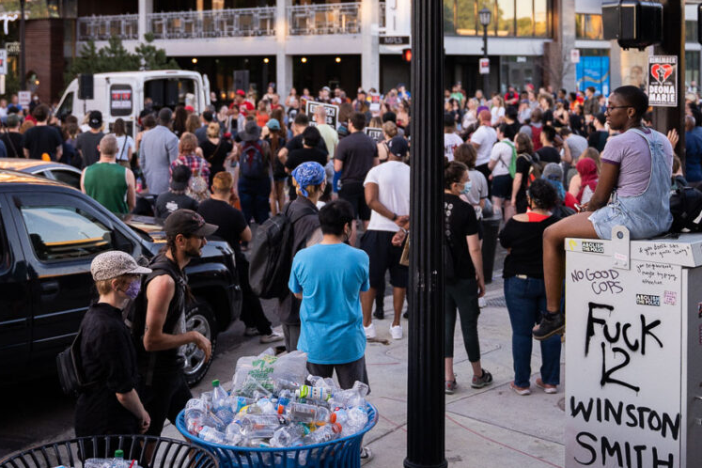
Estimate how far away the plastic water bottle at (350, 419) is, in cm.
472.7
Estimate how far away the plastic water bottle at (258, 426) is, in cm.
459.4
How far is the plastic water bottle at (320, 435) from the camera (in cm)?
457.0
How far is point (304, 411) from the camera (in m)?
4.816
